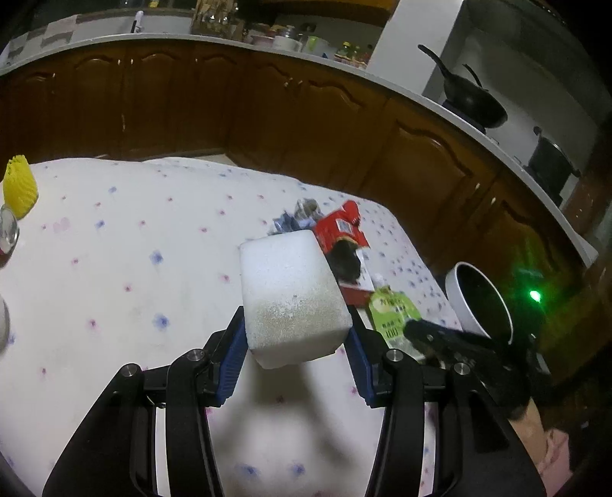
Prompt: Counting pixel columns from the left edge, does the black wok come after the middle column?
Response: yes

Prompt: After a quarter turn to the right, which edge would the black wok be closer to, the top or bottom?
Response: bottom

Prompt: For which would a laser rangefinder at the camera measure a shorter light flight time: the white foam block at (296, 313) or the black wok?
Response: the white foam block

